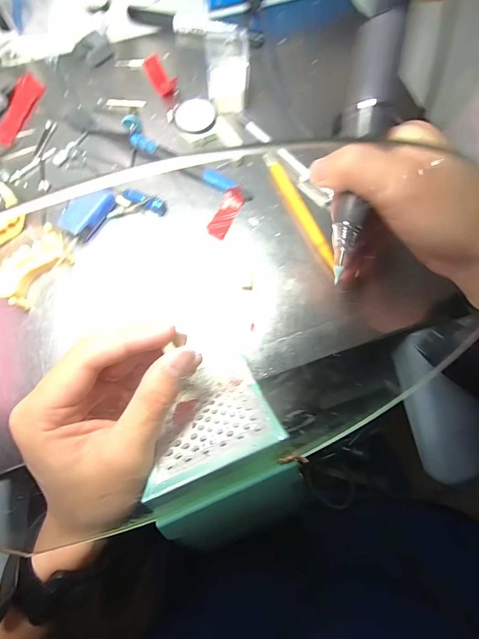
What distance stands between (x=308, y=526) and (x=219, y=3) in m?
0.547

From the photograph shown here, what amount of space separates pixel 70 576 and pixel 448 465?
28.6 cm

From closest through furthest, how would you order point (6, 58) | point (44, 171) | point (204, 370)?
point (204, 370), point (44, 171), point (6, 58)

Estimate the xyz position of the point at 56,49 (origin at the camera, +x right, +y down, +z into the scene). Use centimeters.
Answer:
(-19.7, -29.1, 33.1)

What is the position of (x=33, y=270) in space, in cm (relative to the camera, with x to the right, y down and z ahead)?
(-15.7, -3.7, 23.4)

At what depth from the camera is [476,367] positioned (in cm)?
19.2

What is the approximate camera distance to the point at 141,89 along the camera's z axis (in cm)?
29.8

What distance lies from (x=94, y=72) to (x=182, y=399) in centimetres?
32.9

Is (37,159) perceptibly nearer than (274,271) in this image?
No

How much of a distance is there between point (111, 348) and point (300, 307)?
144mm

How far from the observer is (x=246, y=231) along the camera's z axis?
25.8 cm

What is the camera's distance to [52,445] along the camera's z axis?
0.480 feet

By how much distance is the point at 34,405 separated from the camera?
14.3cm

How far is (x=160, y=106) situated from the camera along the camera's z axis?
293 millimetres

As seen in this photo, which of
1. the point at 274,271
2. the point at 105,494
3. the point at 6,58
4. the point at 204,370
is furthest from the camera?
the point at 6,58

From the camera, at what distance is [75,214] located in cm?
24.7

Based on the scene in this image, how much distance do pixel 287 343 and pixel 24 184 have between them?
0.884ft

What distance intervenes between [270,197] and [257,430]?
0.192m

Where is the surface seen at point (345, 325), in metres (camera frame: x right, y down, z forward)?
(0.083, 0.005, 0.239)

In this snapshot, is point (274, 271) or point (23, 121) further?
point (23, 121)

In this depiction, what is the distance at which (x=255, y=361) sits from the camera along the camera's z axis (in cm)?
23.0

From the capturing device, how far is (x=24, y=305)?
0.771ft

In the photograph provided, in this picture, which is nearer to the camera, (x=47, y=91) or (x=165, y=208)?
(x=165, y=208)
